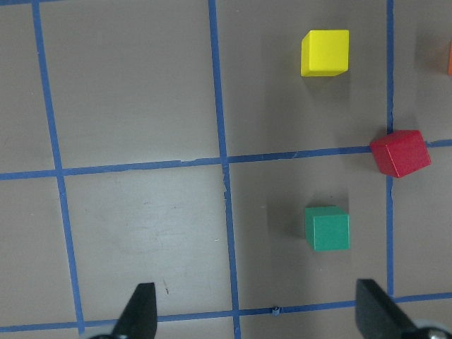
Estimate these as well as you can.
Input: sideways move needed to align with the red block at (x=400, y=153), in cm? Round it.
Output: right: 21 cm
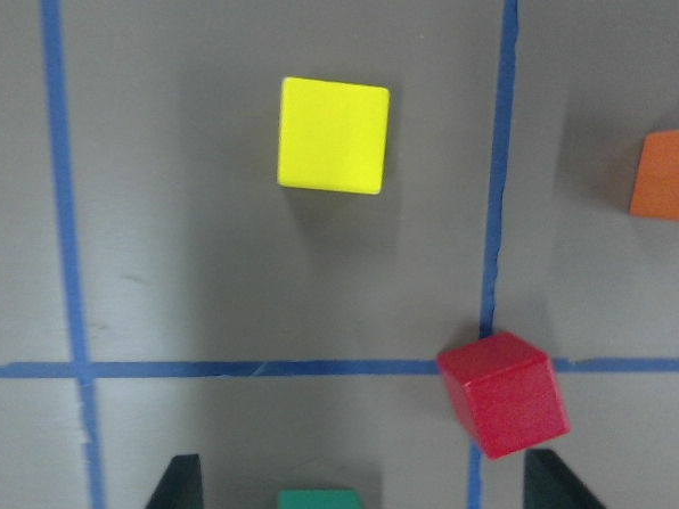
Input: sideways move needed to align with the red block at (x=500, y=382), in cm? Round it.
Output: right: 8 cm
